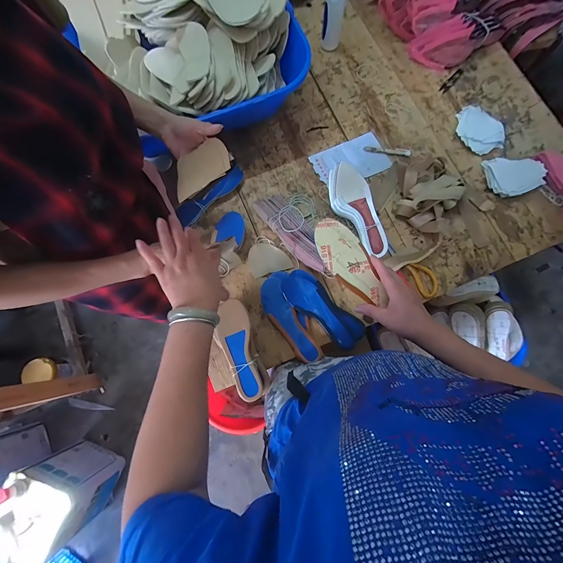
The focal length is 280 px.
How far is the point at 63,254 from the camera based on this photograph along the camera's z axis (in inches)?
17.71

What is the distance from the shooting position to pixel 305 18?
935 mm

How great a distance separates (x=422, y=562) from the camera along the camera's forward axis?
0.478ft

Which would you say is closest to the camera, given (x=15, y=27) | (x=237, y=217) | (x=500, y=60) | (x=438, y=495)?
(x=438, y=495)

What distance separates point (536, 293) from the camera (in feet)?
4.873

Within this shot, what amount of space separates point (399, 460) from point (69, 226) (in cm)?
49.3

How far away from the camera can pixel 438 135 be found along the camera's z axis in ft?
2.779

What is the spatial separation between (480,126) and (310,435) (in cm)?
97.8

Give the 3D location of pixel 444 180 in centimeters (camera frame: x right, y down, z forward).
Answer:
(42.2, -26.3, 73.8)

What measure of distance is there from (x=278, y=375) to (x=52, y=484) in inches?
38.98

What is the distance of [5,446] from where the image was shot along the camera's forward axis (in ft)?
3.825

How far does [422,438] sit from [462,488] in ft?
0.111

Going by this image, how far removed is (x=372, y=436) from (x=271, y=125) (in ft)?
2.900

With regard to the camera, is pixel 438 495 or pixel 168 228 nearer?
pixel 438 495

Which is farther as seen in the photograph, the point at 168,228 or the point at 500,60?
the point at 500,60

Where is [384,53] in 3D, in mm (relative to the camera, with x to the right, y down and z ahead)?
(328, -728, 907)

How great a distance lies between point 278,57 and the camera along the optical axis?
0.779 metres

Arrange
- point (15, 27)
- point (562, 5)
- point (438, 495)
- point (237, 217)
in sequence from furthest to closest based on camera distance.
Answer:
point (562, 5)
point (237, 217)
point (15, 27)
point (438, 495)

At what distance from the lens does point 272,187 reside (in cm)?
81.5

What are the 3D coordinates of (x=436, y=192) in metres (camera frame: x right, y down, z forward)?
(0.400, -0.229, 0.736)

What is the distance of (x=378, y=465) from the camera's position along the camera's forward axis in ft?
0.621

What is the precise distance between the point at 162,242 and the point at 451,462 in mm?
412

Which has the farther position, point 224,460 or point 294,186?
point 224,460
